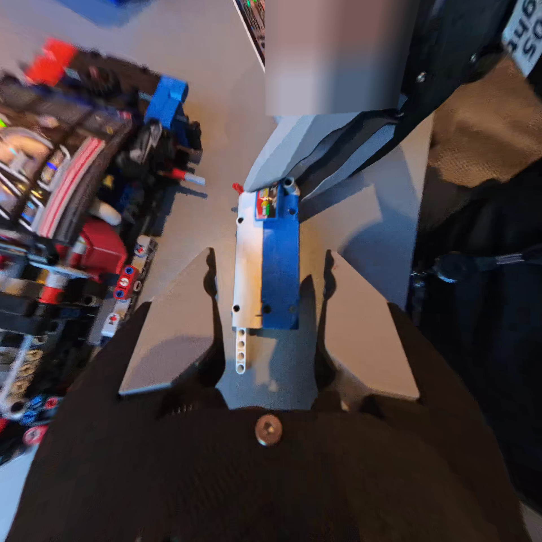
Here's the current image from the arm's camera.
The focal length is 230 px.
Q: Does the point at column 2, row 55 fall at a range of less than 98 mm from the camera?
A: Nope.
Q: Is it the case that the point at column 421, row 387 lies farther from the camera than the blue-and-white panel assembly at pixel column 268, row 264?
A: Nope.
Q: does the point at column 84, row 385 sit further than 49 mm away from the lens
A: Yep.
Q: Please compute the straight-line distance between the point at column 2, row 55 and the blue-and-white panel assembly at pixel column 268, row 264. Answer in mm.
A: 287 mm.
Q: the depth at the point at column 57, row 267? Answer in mm.
A: 110 mm.
